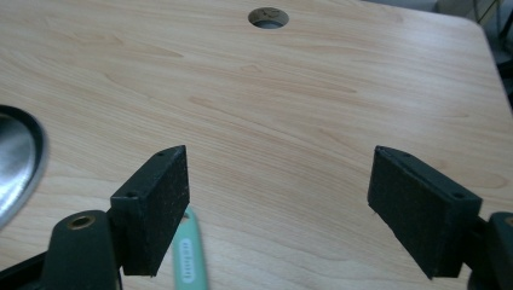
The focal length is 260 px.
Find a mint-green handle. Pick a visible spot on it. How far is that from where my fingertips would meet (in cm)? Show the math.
Where the fingertips would meet: at (276, 160), depth ≈ 11.2 cm
Mint-green handle: at (189, 268), depth ≈ 14.7 cm
Ahead = object depth − fingertip depth = 14.7 − 11.2 = 3.5 cm
Right of the fingertips ≈ -4.6 cm
Down from the fingertips ≈ 6.3 cm
Distance = √(ahead² + right² + down²) = √(3.5² + (-4.6)² + 6.3²) = 8.5 cm
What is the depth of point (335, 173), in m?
0.194
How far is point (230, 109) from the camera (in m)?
0.228
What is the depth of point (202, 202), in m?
0.177
